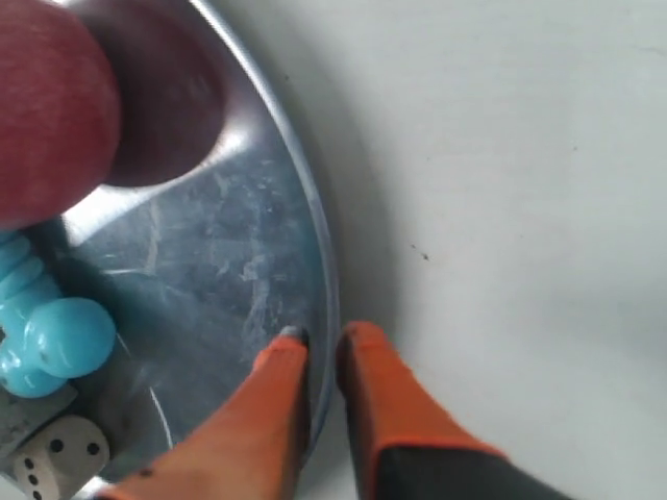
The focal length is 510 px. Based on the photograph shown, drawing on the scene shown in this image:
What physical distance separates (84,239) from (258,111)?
10.2cm

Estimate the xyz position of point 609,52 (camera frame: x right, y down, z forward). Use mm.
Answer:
(69, -44, 129)

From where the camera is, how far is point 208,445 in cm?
7.0

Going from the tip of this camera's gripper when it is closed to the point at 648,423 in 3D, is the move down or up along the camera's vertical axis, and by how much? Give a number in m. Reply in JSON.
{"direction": "down", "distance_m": 0.024}

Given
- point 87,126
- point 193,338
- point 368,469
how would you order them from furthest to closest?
point 193,338 → point 87,126 → point 368,469

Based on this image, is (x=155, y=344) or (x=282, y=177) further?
(x=155, y=344)

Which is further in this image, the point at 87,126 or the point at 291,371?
the point at 87,126

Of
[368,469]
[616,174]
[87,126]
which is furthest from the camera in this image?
[87,126]

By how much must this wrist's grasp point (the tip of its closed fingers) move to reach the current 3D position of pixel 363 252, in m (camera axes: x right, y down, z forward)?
(0.011, -0.024, 0.049)

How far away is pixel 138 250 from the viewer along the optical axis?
0.675 feet

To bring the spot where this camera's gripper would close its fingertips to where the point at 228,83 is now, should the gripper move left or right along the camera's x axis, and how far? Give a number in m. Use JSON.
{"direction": "left", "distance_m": 0.033}

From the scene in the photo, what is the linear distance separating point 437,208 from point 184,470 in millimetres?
111

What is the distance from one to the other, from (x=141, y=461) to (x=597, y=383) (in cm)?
19.9

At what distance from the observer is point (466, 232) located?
0.154 metres

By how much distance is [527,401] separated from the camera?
0.529 feet

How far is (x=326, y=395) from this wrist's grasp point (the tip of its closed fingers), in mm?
59

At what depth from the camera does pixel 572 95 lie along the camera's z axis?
5.28 inches

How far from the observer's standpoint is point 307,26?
156mm

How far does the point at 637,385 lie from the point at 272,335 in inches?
4.61

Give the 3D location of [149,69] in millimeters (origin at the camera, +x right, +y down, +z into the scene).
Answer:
(-63, -55, 178)

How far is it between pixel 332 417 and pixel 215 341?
54 mm

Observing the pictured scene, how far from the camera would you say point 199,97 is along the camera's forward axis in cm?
17.3

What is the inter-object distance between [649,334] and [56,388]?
22.4cm

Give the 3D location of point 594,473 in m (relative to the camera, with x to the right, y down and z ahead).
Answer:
(0.081, 0.075, 0.159)

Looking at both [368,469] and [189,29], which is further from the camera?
[189,29]

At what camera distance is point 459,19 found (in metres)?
0.139

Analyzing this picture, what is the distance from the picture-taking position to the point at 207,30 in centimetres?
15.9
